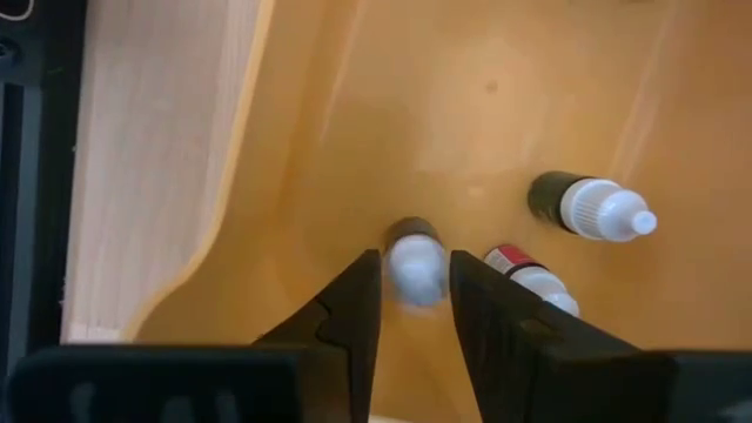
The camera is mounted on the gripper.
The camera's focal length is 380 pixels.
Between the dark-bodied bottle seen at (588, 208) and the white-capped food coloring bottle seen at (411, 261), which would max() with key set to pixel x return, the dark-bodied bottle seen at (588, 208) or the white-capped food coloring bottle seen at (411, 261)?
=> The dark-bodied bottle.
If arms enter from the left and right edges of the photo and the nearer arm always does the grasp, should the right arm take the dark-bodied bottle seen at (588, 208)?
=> Yes.
